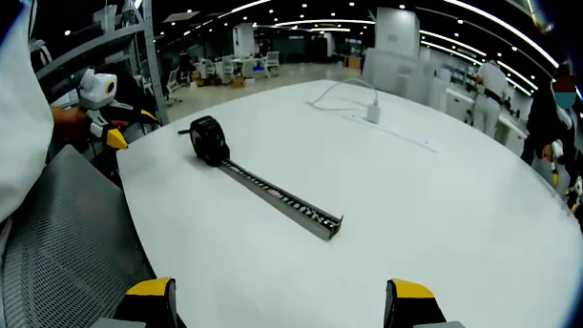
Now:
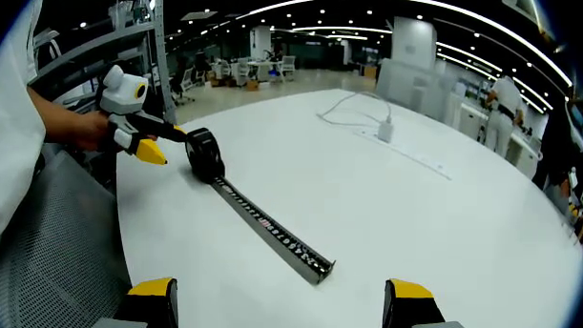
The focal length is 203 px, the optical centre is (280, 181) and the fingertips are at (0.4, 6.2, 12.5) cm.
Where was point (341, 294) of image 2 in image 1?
[348, 253]
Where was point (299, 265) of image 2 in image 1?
[310, 224]
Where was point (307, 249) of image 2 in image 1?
[316, 210]
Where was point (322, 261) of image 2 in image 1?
[331, 219]
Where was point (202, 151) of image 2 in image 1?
[208, 135]
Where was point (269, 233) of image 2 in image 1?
[279, 200]
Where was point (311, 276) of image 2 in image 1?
[322, 232]
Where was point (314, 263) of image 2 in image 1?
[324, 221]
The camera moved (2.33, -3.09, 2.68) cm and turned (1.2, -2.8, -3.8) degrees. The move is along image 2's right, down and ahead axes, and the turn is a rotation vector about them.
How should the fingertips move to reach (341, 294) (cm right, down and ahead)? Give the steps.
Match in image 1: (348, 253)
Lens distortion: too large to triangulate
Depth ≈ 17.9 cm
Right of the camera ≈ 6.3 cm
Down from the camera ≈ 11.6 cm
From the fingertips = (right, down, depth) - fingertips = (6.3, 11.6, 17.9) - (0.4, 6.2, 12.5) = (5.9, 5.4, 5.4) cm
Between the fingers? no
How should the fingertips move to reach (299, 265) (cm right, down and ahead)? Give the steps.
Match in image 1: (310, 224)
Lens distortion: too large to triangulate
Depth ≈ 20.3 cm
Right of the camera ≈ 2.0 cm
Down from the camera ≈ 9.0 cm
From the fingertips = (right, down, depth) - fingertips = (2.0, 9.0, 20.3) - (0.4, 6.2, 12.5) = (1.6, 2.8, 7.8) cm
Between the fingers? no
